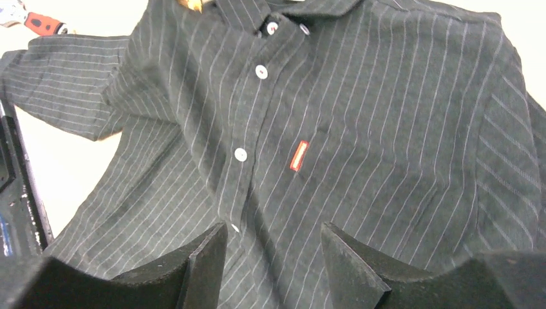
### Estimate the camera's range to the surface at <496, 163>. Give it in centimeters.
20.4

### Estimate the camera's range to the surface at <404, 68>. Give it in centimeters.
24.6

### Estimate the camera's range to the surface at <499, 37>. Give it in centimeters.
21.4

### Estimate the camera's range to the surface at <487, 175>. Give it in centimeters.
20.4

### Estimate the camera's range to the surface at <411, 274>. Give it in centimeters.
6.9

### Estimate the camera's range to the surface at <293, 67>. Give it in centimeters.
26.1

